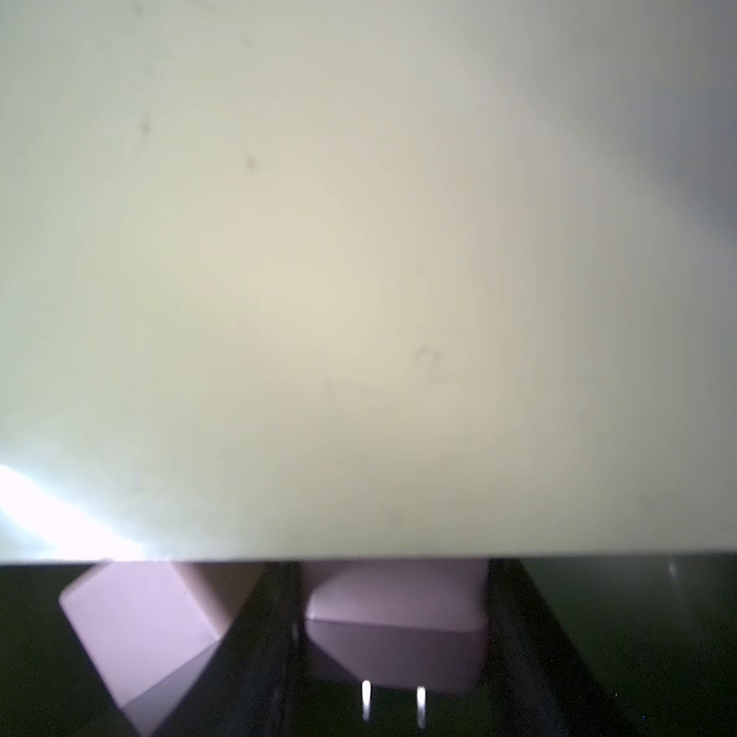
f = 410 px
Range to the pink plug?
A) 182 mm B) 86 mm
B)
